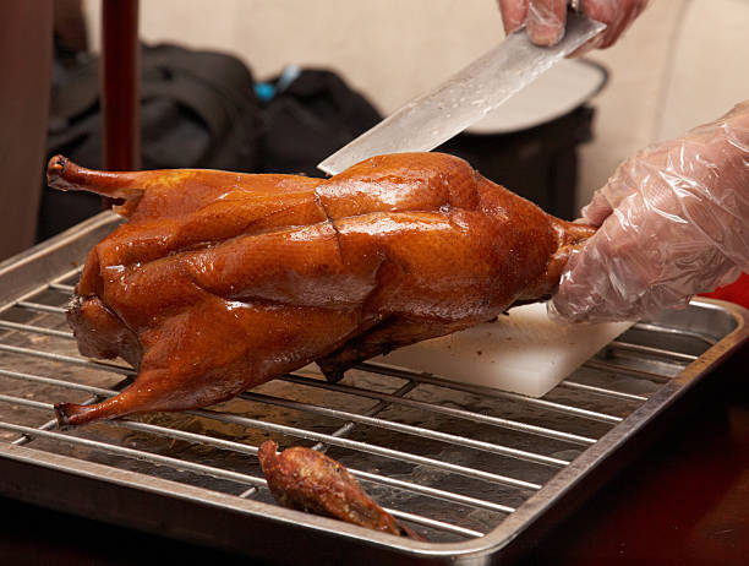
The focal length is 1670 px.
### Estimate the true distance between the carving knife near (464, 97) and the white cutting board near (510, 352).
17.5 centimetres

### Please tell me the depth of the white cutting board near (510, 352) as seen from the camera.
108.2 centimetres

